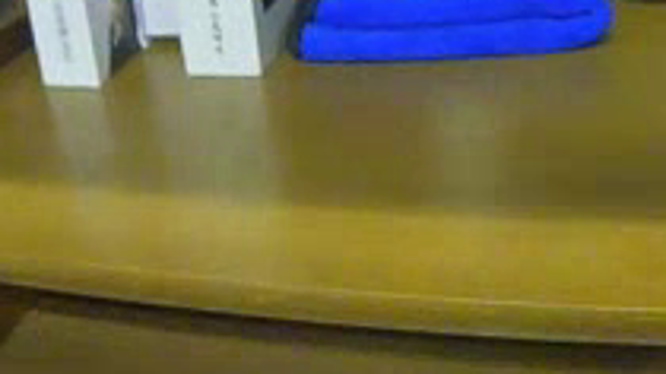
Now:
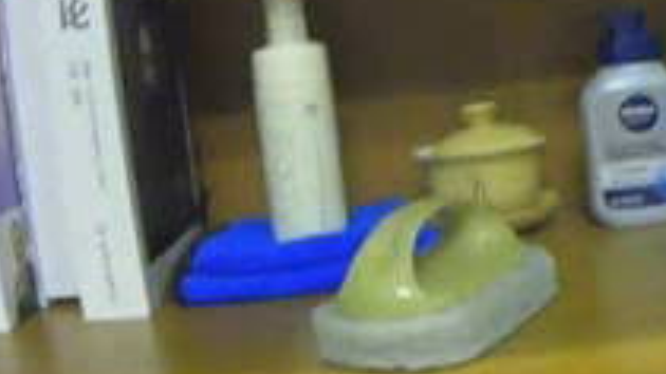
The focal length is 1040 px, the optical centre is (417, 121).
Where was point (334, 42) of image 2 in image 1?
out of view
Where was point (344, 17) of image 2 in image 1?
out of view
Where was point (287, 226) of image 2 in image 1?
out of view
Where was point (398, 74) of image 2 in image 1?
out of view
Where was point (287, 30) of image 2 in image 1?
out of view
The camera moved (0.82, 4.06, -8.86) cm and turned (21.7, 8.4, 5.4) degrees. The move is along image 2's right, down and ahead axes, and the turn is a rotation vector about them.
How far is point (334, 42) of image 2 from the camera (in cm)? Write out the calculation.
Match in image 1: out of view, so can't triangulate
Estimated depth ~ 67.1 cm
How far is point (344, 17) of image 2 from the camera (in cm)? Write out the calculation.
Match in image 1: out of view, so can't triangulate
Estimated depth ~ 67.0 cm
